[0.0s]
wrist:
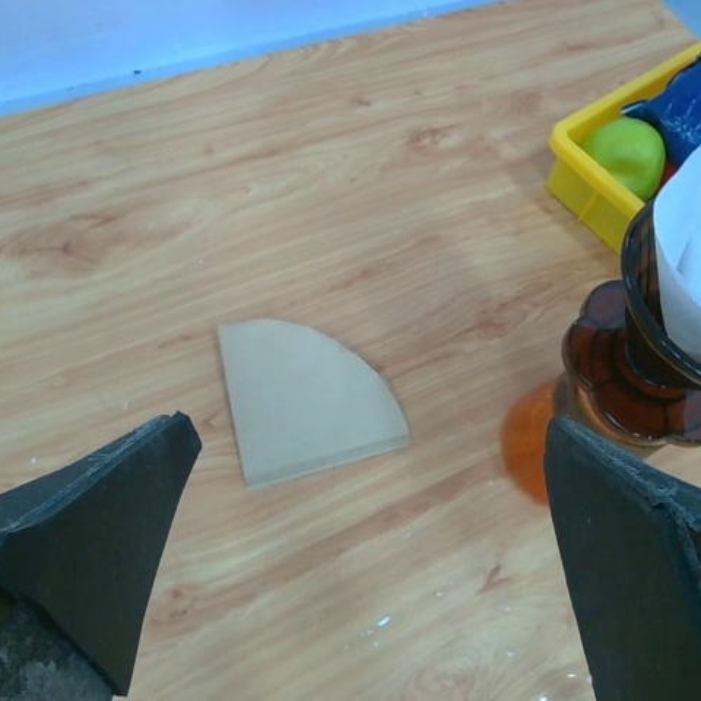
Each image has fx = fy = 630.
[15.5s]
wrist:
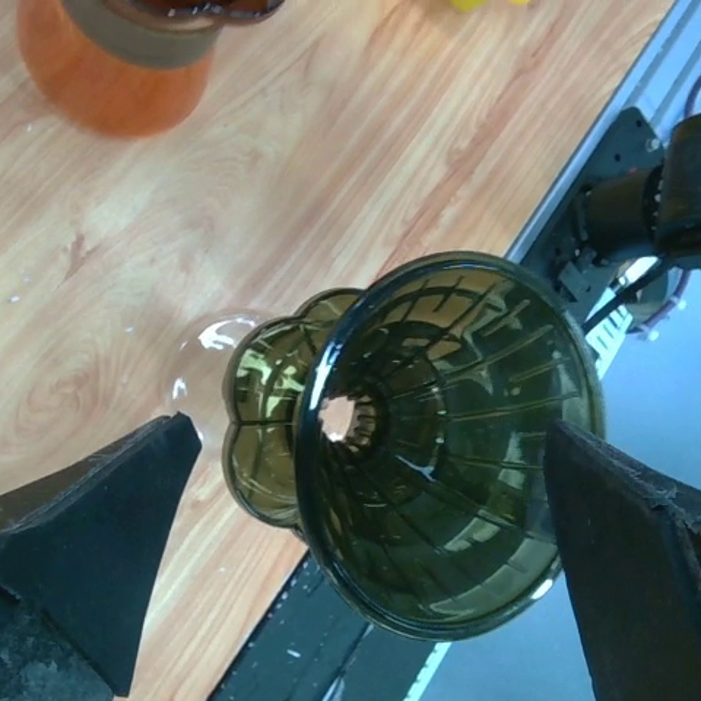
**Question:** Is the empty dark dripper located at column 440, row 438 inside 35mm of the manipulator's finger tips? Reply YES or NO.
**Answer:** NO

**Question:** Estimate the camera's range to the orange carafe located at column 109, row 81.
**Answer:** It's 274mm away.

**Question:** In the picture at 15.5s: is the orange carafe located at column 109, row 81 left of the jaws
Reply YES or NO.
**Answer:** YES

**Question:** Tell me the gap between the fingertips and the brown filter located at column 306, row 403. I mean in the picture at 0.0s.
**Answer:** The brown filter located at column 306, row 403 is 282mm away.

